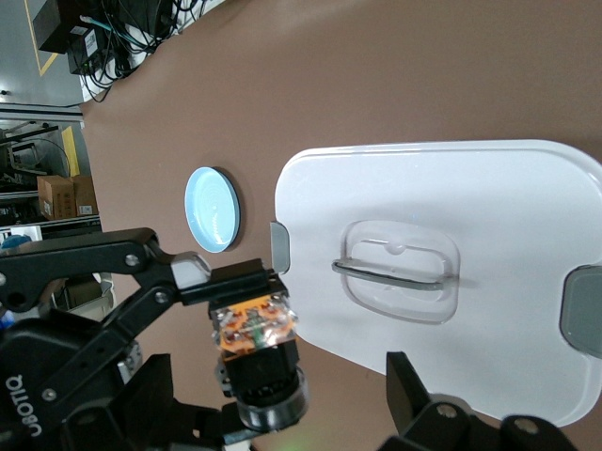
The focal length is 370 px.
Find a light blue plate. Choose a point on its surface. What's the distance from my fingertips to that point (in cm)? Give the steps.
Where the fingertips would meet: pixel (279, 359), depth ≈ 16.4 cm
Light blue plate: pixel (212, 206), depth ≈ 77.9 cm
Ahead = object depth - fingertip depth = 77.9 - 16.4 = 61.5 cm
Right of the fingertips ≈ -18.4 cm
Down from the fingertips ≈ -10.4 cm
Total distance = √(ahead² + right² + down²) = √(61.5² + (-18.4)² + (-10.4)²) = 65.0 cm
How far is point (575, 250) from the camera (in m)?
0.254
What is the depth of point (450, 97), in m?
0.438
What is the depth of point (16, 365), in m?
0.196
